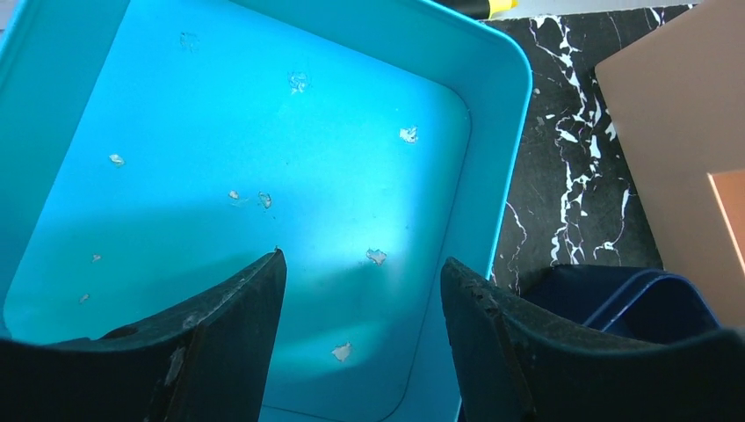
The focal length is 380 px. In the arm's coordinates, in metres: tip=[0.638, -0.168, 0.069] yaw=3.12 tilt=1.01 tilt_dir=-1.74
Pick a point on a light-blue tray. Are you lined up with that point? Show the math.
Light-blue tray: pixel (226, 129)
Going straight down, the gripper lands at: (340, 259)
Gap right in the picture ~ -0.058 m
Gap up in the picture ~ 0.063 m
Picture right, in the arm's axes = (cos(yaw), sin(yaw)) = (cos(3.12), sin(3.12)) = (-1.000, 0.022)
Picture up, in the arm's axes = (-sin(yaw), cos(yaw)) = (-0.022, -1.000)
Move = gap right * picture right + gap up * picture up = -0.058 * (-1.000, 0.022) + 0.063 * (-0.022, -1.000) = (0.057, -0.064) m
Target = tip + move = (0.638, -0.168) + (0.057, -0.064) = (0.695, -0.232) m
Length of the move = sqrt(0.057**2 + (-0.064)**2) = 0.086 m
Lined up (within 0.02 m)? 0.086 >= 0.02, so no
